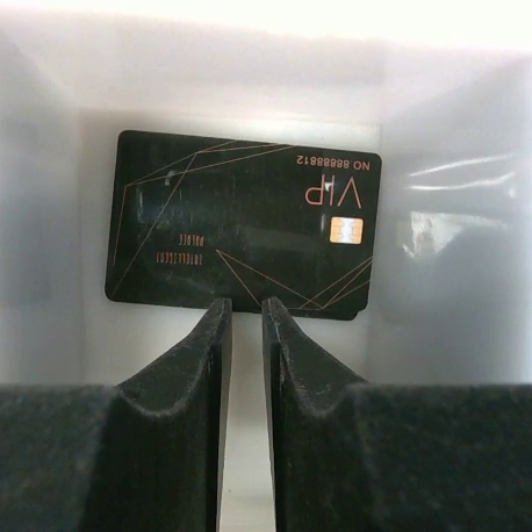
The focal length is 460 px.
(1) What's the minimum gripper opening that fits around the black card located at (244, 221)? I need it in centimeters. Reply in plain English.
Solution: About 5.5 cm.
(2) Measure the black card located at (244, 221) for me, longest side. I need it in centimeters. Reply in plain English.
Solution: 8.7 cm.
